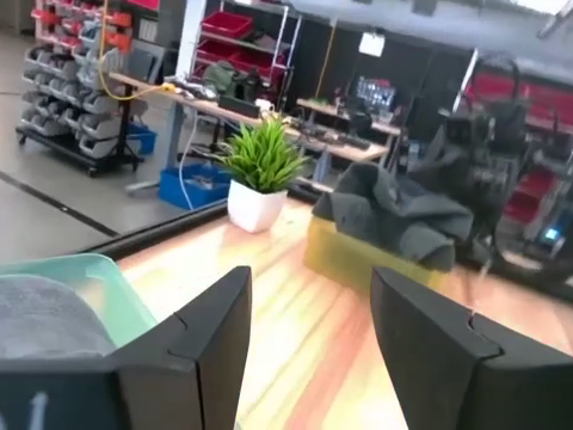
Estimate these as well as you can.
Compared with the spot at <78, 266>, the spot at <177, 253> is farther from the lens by 0.18 meters.
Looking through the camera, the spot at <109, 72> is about 2.72 meters away.
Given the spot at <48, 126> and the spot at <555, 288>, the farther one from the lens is the spot at <48, 126>.
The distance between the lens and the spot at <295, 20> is 4.91 meters.
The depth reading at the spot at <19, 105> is 4.35 meters.
